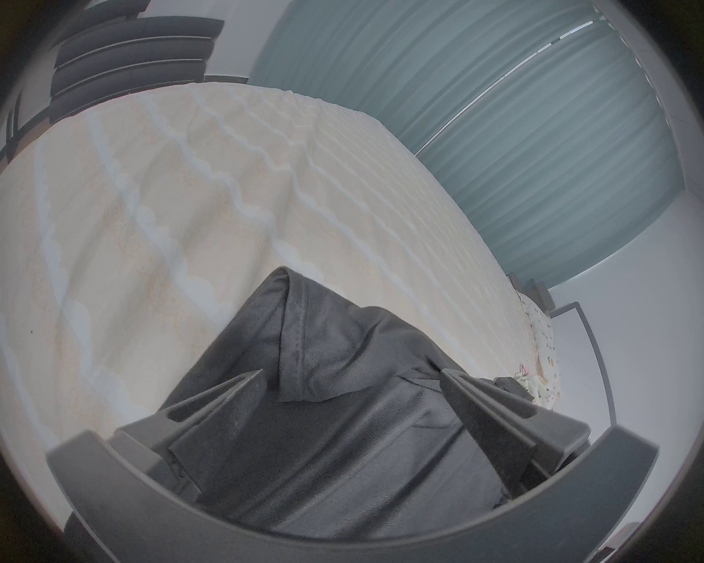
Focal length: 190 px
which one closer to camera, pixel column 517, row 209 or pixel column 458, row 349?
Of pixel column 517, row 209 and pixel column 458, row 349, the lower depth value goes to pixel column 458, row 349.
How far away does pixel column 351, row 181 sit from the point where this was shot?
Pixel column 351, row 181 appears at a camera distance of 11.1 in.
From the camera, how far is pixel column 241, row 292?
The range from the camera to pixel column 241, row 292 is 4.5 in.
